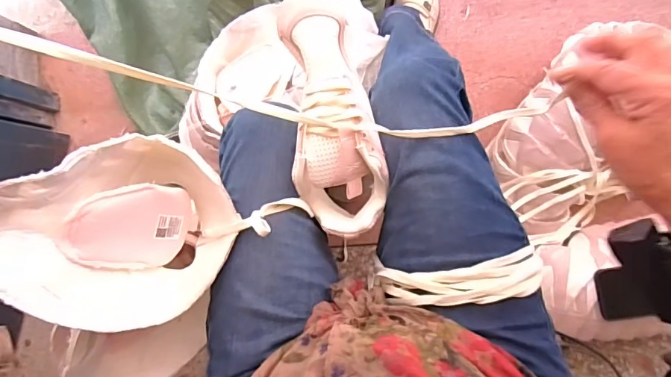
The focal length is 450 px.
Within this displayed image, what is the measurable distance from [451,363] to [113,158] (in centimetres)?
32.2

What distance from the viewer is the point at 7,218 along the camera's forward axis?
1.114 ft

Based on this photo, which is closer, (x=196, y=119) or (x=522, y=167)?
(x=196, y=119)

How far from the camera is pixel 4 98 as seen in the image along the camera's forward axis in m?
0.833

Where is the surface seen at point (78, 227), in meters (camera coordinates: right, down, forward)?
(-0.213, 0.032, 0.376)

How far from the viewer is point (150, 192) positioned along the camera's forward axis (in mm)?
422

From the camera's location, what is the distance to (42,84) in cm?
96.2

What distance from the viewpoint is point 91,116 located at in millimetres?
957

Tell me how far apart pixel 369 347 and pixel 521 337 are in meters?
0.157

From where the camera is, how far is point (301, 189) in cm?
45.6

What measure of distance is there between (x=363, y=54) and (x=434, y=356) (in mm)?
366

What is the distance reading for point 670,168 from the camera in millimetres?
271

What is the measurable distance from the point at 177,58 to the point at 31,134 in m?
0.292

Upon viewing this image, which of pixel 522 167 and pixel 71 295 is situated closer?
pixel 71 295

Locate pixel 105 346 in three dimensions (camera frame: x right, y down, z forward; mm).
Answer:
(-253, 174, 501)

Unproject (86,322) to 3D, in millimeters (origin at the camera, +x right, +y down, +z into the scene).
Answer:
(-202, 108, 369)

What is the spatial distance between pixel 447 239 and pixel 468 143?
100 millimetres

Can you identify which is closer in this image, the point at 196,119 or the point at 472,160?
the point at 472,160

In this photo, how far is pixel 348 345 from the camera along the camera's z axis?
346 millimetres

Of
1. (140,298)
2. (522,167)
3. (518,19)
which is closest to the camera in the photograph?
(140,298)

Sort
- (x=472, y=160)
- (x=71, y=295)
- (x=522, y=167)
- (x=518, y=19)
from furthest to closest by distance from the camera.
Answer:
(x=518, y=19), (x=522, y=167), (x=472, y=160), (x=71, y=295)

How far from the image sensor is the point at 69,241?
374mm

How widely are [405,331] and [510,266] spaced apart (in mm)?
130
